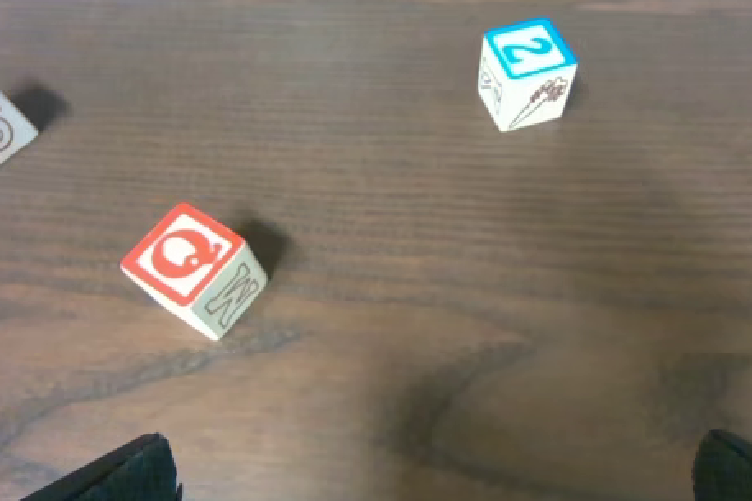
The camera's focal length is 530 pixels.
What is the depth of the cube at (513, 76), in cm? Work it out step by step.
Real size ≈ 4.3 cm
Edge pixels: (477, 86), (576, 60)
Size in the image = √((576 − 477)² + (86 − 60)²) = 102 px
Depth = focal length × real size ÷ size in the image = 530 × 4.3 ÷ 102 = 22.3 cm
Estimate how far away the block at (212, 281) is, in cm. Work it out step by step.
Real size ≈ 4.0 cm
Edge pixels: (153, 229), (244, 310)
Size in the image = √((244 − 153)² + (310 − 229)²) = 122 px
Depth = focal length × real size ÷ size in the image = 530 × 4.0 ÷ 122 = 17.4 cm
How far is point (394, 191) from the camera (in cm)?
21.9
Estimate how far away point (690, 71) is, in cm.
24.8
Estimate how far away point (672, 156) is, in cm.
22.6
